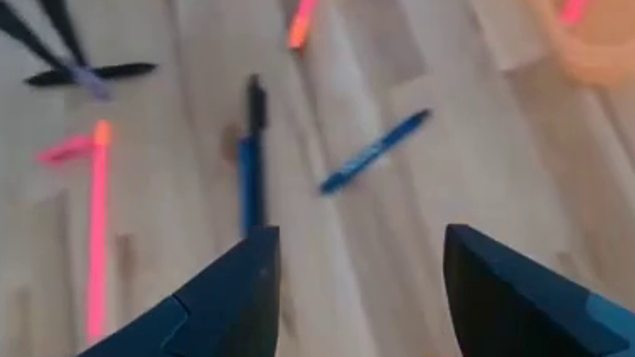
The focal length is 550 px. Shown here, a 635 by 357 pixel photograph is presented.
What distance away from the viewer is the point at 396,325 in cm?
33.4

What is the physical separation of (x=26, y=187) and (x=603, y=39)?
0.463m

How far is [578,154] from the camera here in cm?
32.2

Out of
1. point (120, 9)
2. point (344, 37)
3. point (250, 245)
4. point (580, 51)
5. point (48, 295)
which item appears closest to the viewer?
point (250, 245)

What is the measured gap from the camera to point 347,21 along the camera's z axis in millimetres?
401

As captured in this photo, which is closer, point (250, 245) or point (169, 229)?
point (250, 245)

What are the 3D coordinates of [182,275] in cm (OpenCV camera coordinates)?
(-9.7, 6.9, 39.5)

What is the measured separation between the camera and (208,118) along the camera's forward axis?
0.423 meters

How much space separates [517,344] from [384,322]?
0.268 meters

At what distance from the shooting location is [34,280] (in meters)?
0.443

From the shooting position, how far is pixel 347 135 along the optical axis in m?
0.378

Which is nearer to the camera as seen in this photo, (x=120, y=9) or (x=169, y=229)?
(x=169, y=229)

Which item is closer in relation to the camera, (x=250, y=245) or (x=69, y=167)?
(x=250, y=245)

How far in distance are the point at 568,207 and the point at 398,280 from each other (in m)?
0.109

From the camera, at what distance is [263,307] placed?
0.274 feet

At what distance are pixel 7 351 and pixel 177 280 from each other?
0.162 m

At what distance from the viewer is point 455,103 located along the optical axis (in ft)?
1.170

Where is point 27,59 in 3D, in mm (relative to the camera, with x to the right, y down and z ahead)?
(-278, -114, 516)

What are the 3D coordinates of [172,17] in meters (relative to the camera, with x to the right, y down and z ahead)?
(-0.125, -0.139, 0.464)

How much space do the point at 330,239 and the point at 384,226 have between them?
0.122 ft

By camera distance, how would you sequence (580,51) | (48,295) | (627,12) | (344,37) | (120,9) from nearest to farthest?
(580,51) → (627,12) → (344,37) → (48,295) → (120,9)

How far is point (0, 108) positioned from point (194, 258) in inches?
10.64

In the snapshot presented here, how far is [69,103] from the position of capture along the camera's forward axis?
1.577ft
